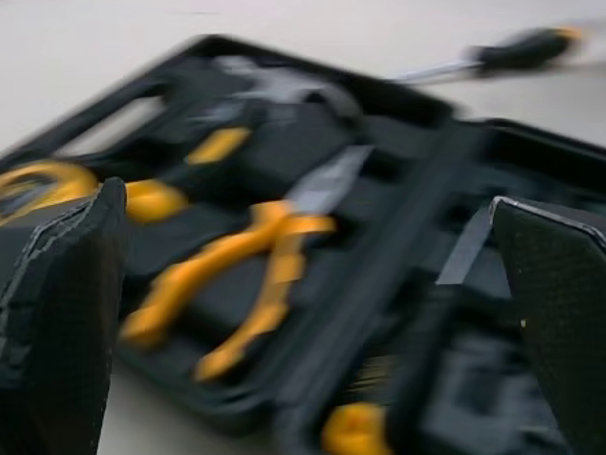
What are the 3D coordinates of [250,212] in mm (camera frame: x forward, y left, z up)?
(266, 26, 7)

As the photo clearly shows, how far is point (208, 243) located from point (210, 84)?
128 mm

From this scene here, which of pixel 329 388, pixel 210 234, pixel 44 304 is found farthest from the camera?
pixel 210 234

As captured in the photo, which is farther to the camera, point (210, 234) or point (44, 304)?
point (210, 234)

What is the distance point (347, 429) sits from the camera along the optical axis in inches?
7.06

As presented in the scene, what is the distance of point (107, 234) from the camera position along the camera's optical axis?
8.0 cm

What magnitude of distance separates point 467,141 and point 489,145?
0.050 ft

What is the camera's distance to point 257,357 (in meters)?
0.207

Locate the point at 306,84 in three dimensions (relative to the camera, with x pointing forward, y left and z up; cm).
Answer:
(33.4, -0.2, 8.8)

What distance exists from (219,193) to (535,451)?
182 mm

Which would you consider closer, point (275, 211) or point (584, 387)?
point (584, 387)

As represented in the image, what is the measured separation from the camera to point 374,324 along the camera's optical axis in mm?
218

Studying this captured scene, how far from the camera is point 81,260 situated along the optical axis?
68mm

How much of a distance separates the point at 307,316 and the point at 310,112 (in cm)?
13.9

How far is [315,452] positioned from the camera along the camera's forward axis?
16.9cm

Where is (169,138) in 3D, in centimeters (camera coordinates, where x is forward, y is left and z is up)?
(29.0, 7.3, 4.8)

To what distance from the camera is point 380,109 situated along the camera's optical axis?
32.3cm

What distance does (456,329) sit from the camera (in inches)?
8.65

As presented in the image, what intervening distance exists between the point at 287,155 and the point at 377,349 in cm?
12.1

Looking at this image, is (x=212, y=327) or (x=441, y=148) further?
(x=441, y=148)

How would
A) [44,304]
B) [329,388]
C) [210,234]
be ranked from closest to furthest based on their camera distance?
[44,304] → [329,388] → [210,234]

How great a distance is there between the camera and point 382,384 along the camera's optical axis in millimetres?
194
